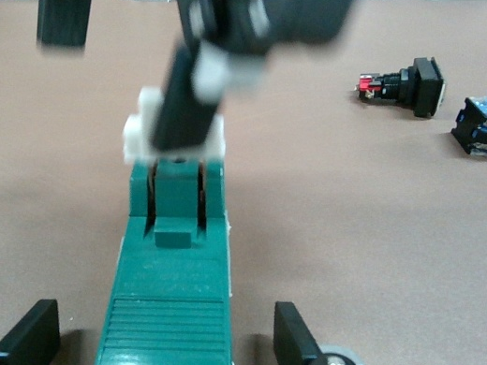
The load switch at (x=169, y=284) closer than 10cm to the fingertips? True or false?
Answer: true
